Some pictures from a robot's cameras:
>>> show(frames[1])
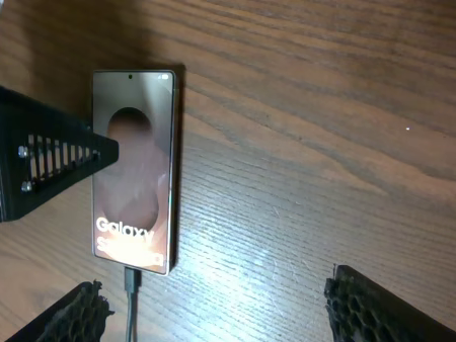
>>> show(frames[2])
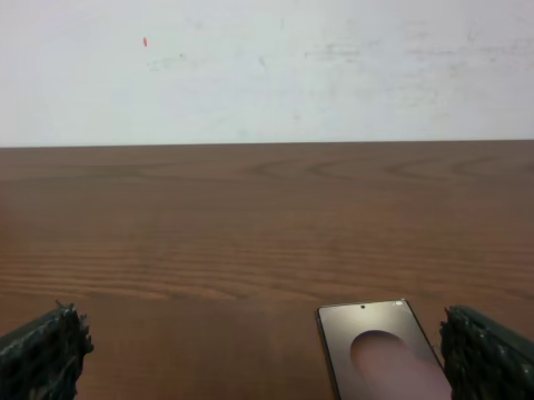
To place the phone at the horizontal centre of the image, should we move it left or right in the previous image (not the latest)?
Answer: right
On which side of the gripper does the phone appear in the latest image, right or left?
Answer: right
